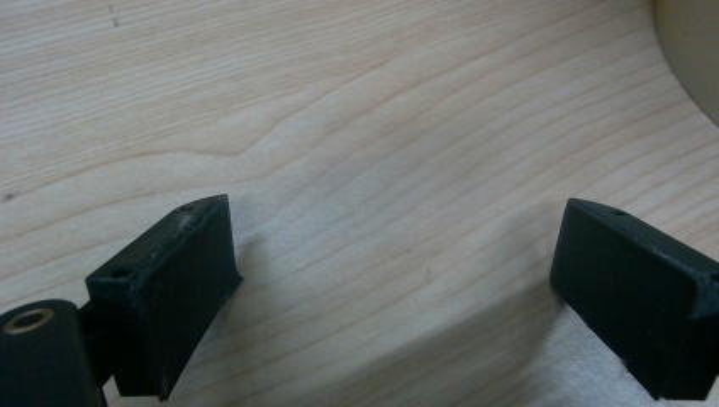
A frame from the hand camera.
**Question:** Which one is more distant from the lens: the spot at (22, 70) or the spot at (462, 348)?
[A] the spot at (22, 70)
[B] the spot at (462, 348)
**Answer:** A

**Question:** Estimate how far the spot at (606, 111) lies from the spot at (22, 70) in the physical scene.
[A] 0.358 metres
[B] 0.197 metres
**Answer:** B

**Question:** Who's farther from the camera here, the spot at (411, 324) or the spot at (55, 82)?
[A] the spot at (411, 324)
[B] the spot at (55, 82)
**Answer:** B

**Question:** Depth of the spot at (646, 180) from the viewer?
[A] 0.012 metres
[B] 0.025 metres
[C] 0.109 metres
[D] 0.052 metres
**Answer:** C

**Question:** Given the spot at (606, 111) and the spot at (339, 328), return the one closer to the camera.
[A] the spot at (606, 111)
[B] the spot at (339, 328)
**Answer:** B

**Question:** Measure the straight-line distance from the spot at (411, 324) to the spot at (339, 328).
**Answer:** 0.018 metres

